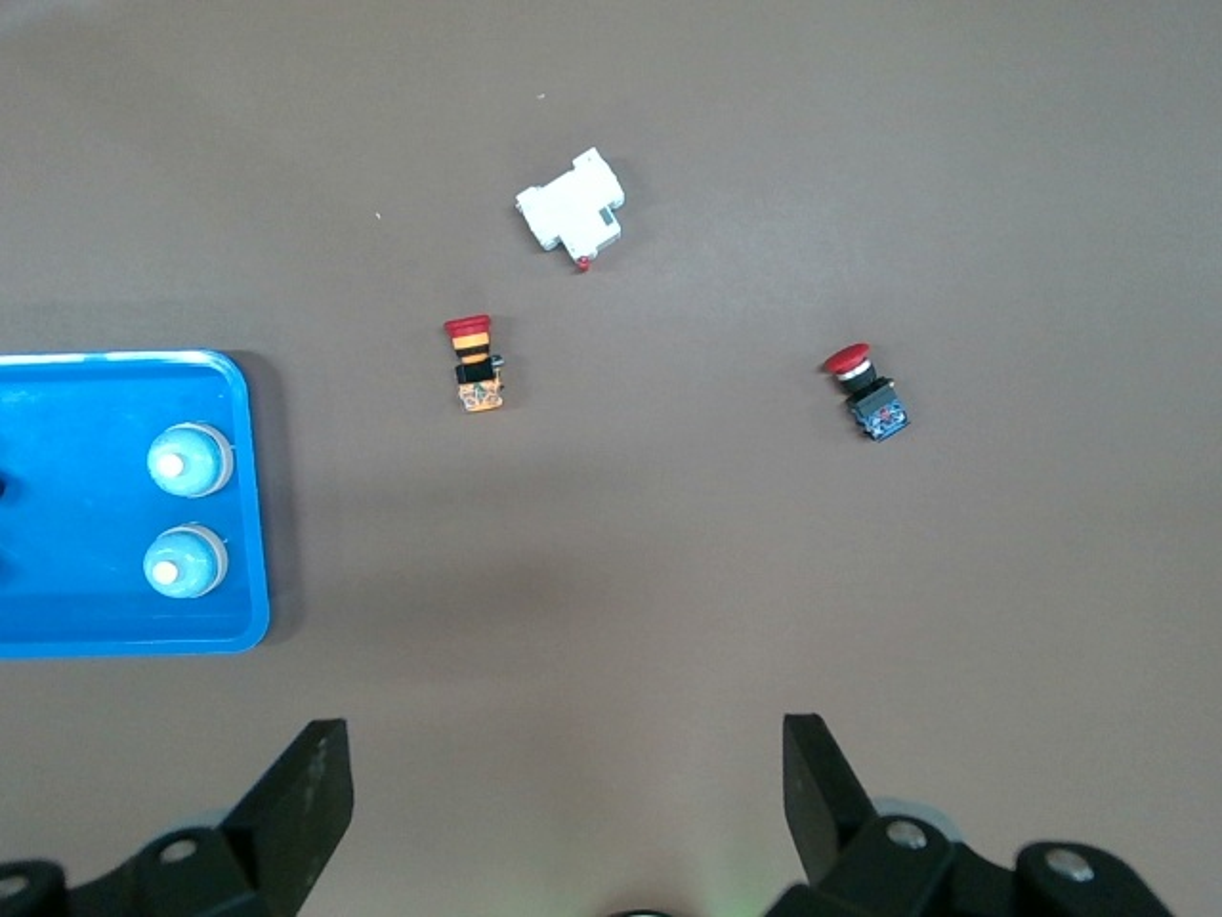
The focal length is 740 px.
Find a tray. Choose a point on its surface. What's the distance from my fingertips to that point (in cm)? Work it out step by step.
Where the fingertips would meet: pixel (566, 730), depth ≈ 16.4 cm
Tray: pixel (83, 507), depth ≈ 65.4 cm
Forward = object depth - fingertip depth = 65.4 - 16.4 = 49.0 cm
Right of the fingertips ≈ -46.5 cm
Down from the fingertips ≈ -1.9 cm
Straight-line distance = √(forward² + right² + down²) = √(49.0² + (-46.5)² + (-1.9)²) = 67.6 cm
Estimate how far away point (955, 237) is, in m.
0.614
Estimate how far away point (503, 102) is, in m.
0.602
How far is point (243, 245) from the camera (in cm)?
62.2
